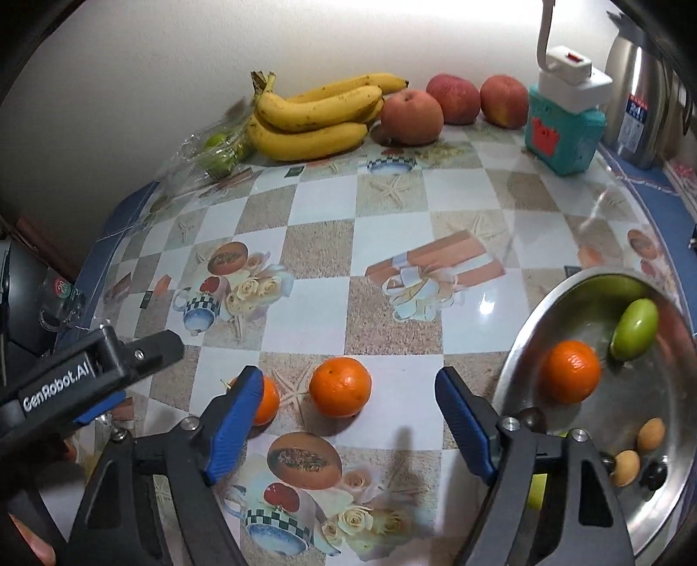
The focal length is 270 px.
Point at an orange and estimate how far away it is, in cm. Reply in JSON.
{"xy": [340, 385], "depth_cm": 14.2}
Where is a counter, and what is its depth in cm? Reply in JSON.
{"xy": [392, 244], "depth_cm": 21.1}
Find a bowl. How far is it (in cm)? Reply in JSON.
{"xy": [566, 296], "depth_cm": 12.7}
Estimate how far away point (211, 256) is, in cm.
26.5
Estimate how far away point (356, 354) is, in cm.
17.9
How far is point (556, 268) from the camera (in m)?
0.163
